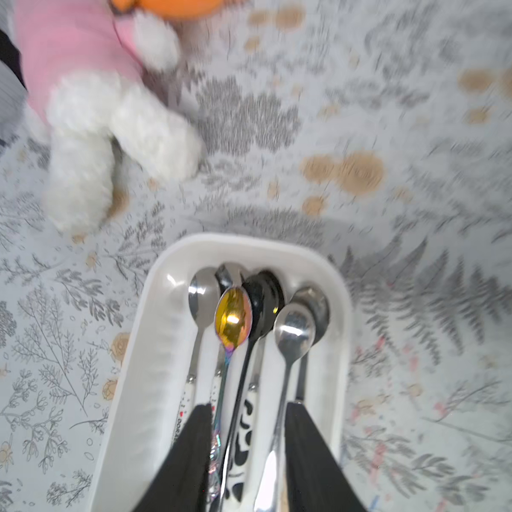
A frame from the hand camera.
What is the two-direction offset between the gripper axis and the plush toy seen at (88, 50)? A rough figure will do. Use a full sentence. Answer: To center the plush toy seen at (88, 50) on the tool axis, the gripper moves 7 inches left and 5 inches up.
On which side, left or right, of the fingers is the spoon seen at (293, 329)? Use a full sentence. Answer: Horizontally, the spoon seen at (293, 329) is offset from the gripper to the right.
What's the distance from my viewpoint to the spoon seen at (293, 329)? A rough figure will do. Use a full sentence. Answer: By my estimate, the spoon seen at (293, 329) is 10 inches from the camera.
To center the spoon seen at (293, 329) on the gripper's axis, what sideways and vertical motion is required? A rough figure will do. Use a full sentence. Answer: The in-plane displacement from the gripper axis to the spoon seen at (293, 329) amounts to 1 inch right and 3 inches down.
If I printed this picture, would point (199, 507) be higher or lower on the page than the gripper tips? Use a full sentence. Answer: In the picture, point (199, 507) appears lower than the gripper tips.
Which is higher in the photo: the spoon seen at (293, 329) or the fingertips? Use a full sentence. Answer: In the photo, the spoon seen at (293, 329) appears higher than the fingertips.
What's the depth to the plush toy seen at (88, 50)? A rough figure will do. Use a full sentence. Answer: The plush toy seen at (88, 50) appears at a camera distance of 12 inches.
